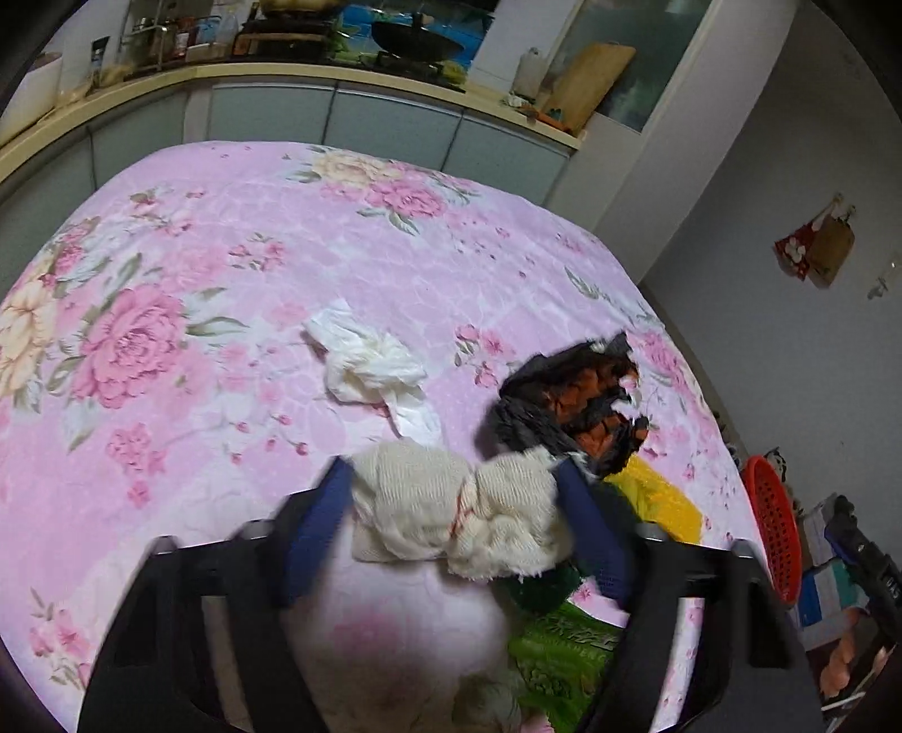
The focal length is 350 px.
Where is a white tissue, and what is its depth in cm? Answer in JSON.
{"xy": [371, 367], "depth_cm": 15.0}
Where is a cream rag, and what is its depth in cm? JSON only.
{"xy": [421, 502], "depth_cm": 9.9}
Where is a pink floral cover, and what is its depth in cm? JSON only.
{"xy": [164, 400], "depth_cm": 12.0}
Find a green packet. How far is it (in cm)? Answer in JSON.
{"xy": [562, 655], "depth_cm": 8.6}
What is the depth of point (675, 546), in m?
0.06
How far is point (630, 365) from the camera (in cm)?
13.8
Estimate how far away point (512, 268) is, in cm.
28.5
